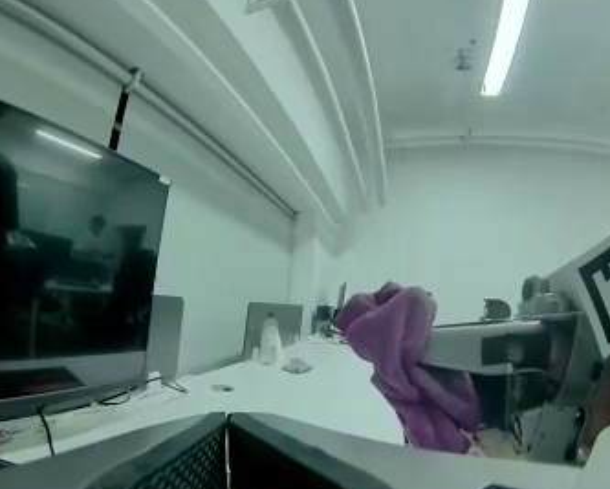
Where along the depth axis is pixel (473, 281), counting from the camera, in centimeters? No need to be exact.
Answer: 273 cm
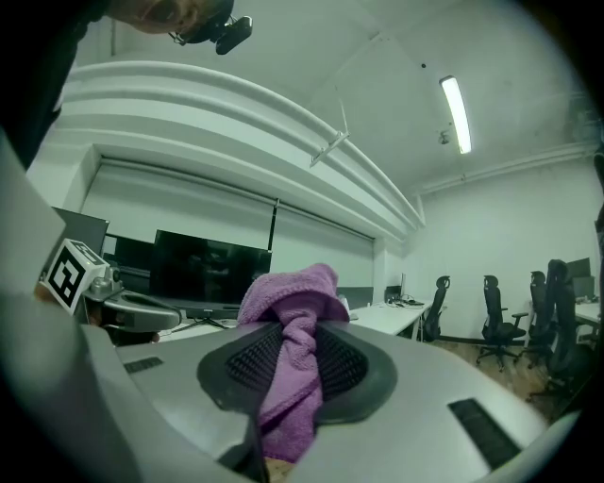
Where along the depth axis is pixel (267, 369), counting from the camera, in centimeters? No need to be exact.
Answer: 8 cm
